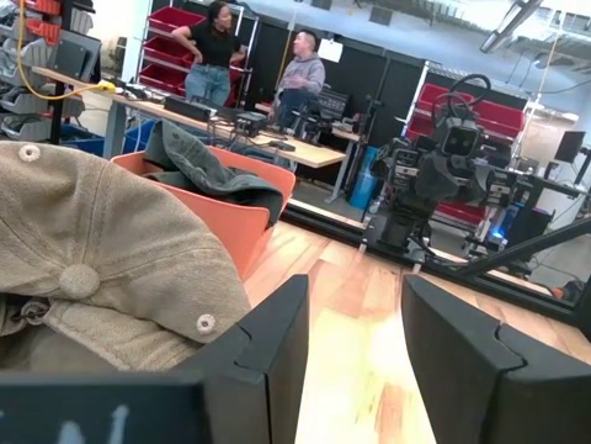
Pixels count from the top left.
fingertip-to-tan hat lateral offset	Left: 13 centimetres
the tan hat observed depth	18 centimetres
